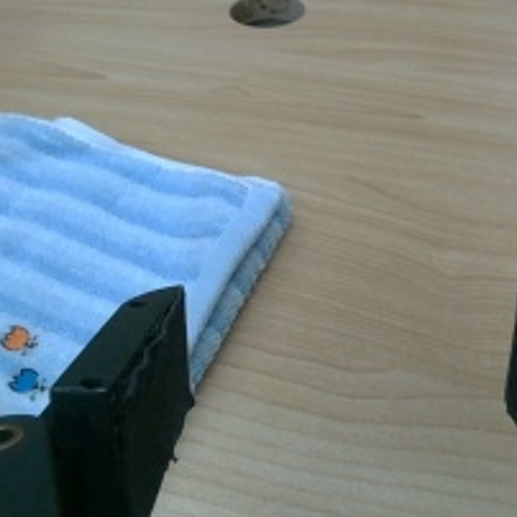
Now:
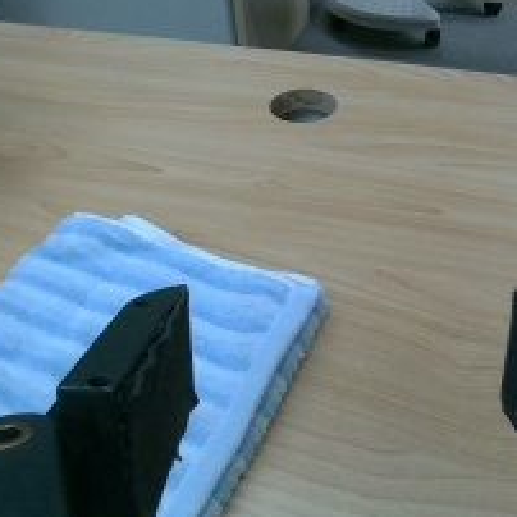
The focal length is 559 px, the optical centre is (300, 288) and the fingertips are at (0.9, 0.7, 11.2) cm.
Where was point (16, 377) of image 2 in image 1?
out of view
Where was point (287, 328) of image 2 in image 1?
[244, 233]
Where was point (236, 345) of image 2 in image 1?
[183, 254]
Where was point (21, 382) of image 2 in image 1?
out of view
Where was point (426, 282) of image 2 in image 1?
[404, 189]
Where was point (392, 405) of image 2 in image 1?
[367, 319]
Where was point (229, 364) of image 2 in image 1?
[175, 274]
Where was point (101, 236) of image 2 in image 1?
[26, 137]
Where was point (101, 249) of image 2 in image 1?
[26, 152]
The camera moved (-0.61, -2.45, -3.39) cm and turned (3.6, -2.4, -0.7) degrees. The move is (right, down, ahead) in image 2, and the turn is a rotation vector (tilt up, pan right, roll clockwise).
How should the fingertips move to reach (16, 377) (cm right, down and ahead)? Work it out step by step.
Match in image 1: out of view, so can't triangulate
Depth by eye ≈ 22.6 cm
Right of the camera = (x - centre x) * depth / focal length = (16 - 300) * 22.6 / 559 = -11.5 cm
Down from the camera = (y - centre y) * depth / focal length = (377 - 288) * 22.6 / 559 = 3.6 cm
From the fingertips = (right, down, depth) - fingertips = (-11.5, 3.6, 22.6) - (0.9, 0.7, 11.2) = (-12.4, 2.9, 11.4) cm
Between the fingers? no
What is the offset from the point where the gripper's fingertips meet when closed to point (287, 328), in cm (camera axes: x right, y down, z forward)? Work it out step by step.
Match in image 1: (244, 233)
Lens distortion: small
Without the rotation = (244, 233) rotated by (-3.6, 2.4, 0.7) degrees = (268, 268)
Disparity in y = 268 - 328 = -60 px
Pixels from centre = 268 - 288 = -20 px
Depth = (focal length * move down - pixels from centre * move ahead) / disparity = (559 * (-2.45) - (-20) * (-3.39)) / (-60) = (-1369.55 - 67.8) / (-60) = -1437.35 / (-60) = 24.0 cm
Right of the camera = (x - centre x) * depth / focal length = (287 - 300) * 24.0 / 559 = -0.6 cm
Down from the camera = (y - centre y) * depth / focal length = (328 - 288) * 24.0 / 559 = 1.7 cm
From the fingertips = (right, down, depth) - fingertips = (-0.6, 1.7, 24.0) - (0.9, 0.7, 11.2) = (-1.5, 1.0, 12.8) cm
Between the fingers? no
